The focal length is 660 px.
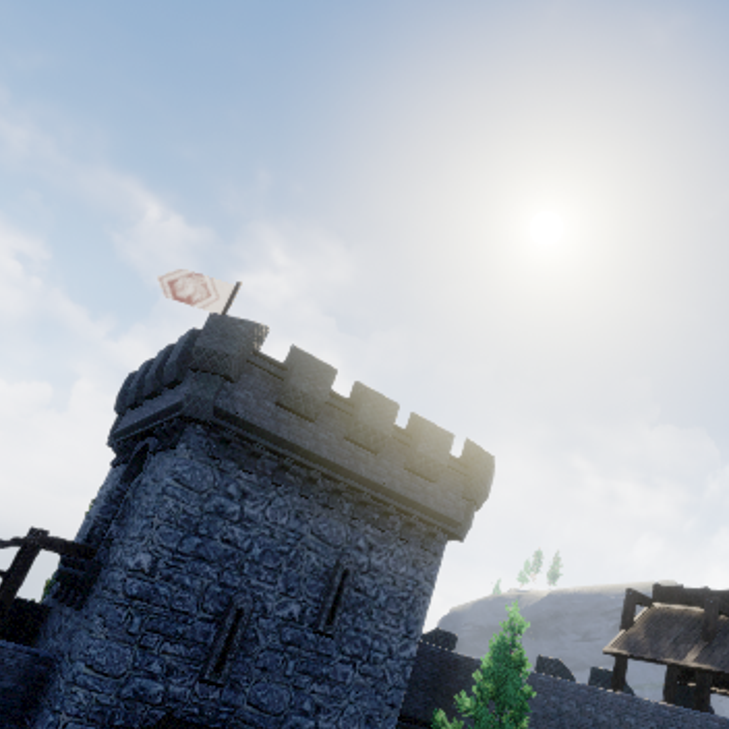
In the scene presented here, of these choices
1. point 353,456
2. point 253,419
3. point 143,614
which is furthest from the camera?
point 353,456

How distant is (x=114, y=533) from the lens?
2128 centimetres

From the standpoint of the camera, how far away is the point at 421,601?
2257cm

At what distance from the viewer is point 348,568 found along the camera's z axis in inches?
840

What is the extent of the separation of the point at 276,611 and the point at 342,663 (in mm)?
2839

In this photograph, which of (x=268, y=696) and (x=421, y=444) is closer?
(x=268, y=696)

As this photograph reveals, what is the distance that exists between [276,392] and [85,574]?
7460mm

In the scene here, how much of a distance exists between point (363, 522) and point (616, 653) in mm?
9057

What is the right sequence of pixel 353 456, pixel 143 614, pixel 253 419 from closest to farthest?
pixel 143 614, pixel 253 419, pixel 353 456

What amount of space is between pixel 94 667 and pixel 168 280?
14.7 m

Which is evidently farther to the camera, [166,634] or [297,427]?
[297,427]

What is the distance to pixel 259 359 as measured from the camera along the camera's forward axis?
2091 centimetres

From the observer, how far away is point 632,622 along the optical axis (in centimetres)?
2106

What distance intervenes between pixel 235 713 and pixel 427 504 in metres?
8.49

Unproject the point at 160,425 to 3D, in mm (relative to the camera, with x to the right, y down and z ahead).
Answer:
(-6339, 2143, 22226)

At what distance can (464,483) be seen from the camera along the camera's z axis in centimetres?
2388

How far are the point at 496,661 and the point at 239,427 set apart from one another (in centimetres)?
1003

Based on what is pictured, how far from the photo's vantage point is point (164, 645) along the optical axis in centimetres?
1842

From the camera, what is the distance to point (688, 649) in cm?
1851

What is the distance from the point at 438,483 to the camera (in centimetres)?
2328

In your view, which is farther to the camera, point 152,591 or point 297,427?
point 297,427

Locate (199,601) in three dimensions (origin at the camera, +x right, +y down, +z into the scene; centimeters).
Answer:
(-443, 674, 1907)

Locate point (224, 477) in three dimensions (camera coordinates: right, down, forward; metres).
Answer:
(-3.95, 3.48, 20.10)
